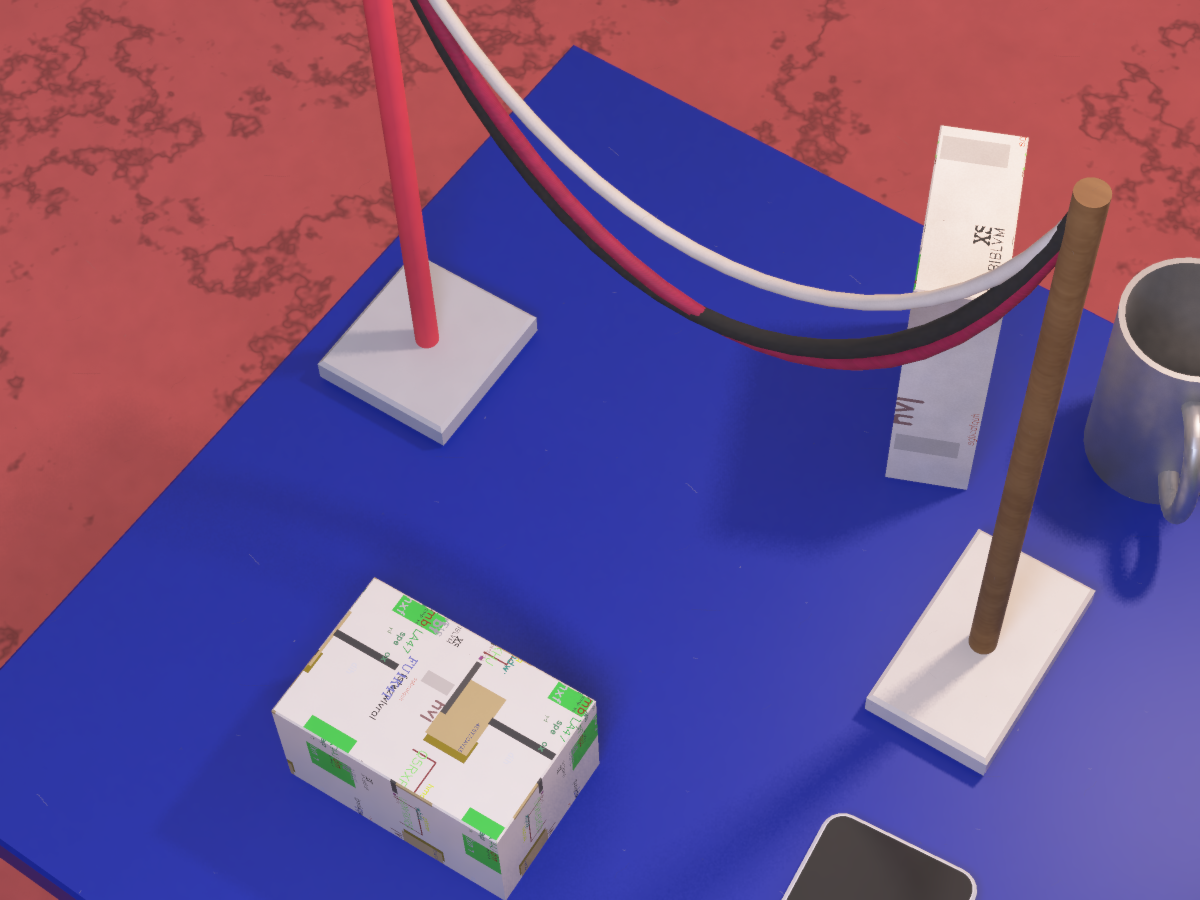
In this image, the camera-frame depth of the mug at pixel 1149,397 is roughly 1080 millimeters.
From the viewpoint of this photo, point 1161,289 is 1109 millimeters away.
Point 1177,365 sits 1161 millimeters from the camera.
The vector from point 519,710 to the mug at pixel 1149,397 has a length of 320 millimeters.
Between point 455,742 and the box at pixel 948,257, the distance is 299 millimeters.
